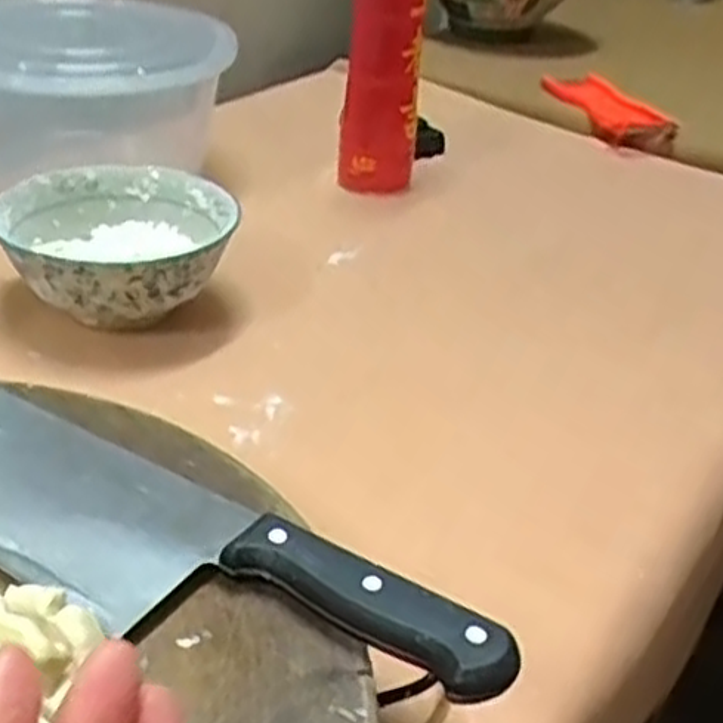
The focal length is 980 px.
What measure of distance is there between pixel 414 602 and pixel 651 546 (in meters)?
0.172

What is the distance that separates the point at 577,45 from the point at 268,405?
852mm

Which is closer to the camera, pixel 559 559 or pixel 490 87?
pixel 559 559

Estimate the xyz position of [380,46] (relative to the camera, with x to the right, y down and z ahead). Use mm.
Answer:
(14, -245, 773)

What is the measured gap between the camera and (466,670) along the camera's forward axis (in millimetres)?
313

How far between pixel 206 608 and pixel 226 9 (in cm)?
97.7

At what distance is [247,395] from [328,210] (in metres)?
0.276

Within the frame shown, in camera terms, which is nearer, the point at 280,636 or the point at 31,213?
the point at 280,636

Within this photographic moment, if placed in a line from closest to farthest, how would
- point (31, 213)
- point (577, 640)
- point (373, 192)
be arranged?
point (577, 640), point (31, 213), point (373, 192)

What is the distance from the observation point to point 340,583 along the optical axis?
34.4 centimetres

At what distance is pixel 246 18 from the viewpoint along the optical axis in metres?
1.181

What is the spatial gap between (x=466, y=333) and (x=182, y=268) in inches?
10.56

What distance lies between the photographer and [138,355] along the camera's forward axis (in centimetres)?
56.8

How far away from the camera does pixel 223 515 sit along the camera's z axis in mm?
385

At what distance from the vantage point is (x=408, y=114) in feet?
2.592

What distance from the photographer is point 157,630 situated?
1.107ft

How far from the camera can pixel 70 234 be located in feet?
2.104

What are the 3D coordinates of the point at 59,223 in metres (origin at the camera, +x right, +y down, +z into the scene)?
(-0.199, -0.091, 0.638)

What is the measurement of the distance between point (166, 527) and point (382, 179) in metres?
0.491

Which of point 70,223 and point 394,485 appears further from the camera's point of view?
point 70,223

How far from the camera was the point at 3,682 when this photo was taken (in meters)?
0.201

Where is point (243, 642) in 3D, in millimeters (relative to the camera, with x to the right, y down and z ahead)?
(-42, 100, 341)

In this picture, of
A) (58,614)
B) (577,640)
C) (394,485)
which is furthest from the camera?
(394,485)
